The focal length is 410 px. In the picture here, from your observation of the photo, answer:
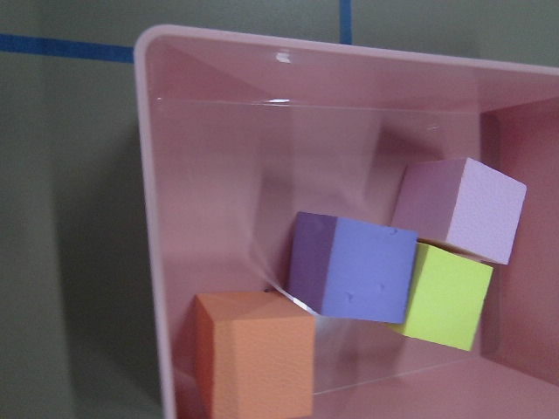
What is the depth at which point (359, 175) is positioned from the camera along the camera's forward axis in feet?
1.036

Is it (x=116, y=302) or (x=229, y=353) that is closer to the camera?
(x=229, y=353)

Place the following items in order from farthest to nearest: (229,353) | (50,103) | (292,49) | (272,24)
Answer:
(272,24) > (50,103) > (229,353) > (292,49)

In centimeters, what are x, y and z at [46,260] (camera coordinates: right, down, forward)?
(-14.3, 3.0, 24.9)

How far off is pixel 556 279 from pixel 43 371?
1.251ft

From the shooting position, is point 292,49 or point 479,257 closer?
point 292,49

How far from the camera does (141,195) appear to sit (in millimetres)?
265

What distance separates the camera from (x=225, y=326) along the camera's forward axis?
0.722ft

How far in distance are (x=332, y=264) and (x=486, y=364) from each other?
0.217 m

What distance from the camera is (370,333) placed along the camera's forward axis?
1.080 feet

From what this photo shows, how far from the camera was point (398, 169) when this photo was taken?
12.92 inches

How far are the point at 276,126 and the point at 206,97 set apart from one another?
0.175 feet

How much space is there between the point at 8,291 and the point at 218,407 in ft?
0.473

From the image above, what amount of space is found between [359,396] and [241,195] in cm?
18.2

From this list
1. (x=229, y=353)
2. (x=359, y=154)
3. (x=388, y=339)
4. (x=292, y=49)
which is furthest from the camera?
(x=388, y=339)

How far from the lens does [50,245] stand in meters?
0.249

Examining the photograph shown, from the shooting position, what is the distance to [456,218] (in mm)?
279

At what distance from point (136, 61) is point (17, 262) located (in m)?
0.154

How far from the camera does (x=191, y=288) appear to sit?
0.905 ft

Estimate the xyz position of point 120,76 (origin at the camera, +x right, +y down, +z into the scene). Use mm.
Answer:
(-100, -85, 257)

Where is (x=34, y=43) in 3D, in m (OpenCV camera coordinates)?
(-0.145, -0.100, 0.239)

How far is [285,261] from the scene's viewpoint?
0.299 m

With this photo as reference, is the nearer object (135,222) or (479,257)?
(135,222)
